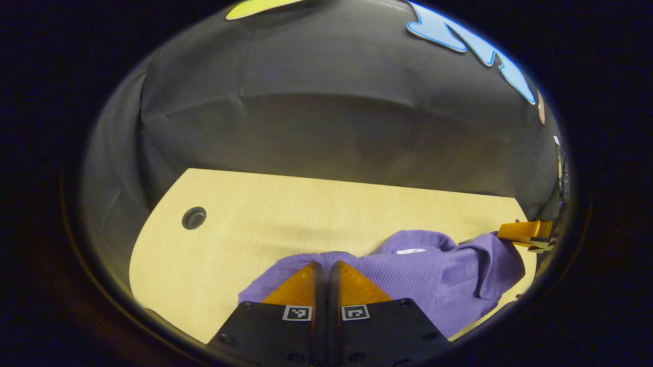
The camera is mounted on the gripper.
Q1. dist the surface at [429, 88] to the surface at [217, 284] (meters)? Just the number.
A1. 0.484

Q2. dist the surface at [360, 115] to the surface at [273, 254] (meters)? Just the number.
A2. 0.289

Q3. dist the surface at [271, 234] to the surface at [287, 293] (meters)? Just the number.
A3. 0.157

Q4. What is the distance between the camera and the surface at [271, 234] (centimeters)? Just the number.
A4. 22.8

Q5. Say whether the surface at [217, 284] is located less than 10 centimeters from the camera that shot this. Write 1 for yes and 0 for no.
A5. 0

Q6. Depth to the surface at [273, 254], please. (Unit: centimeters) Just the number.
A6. 20.3

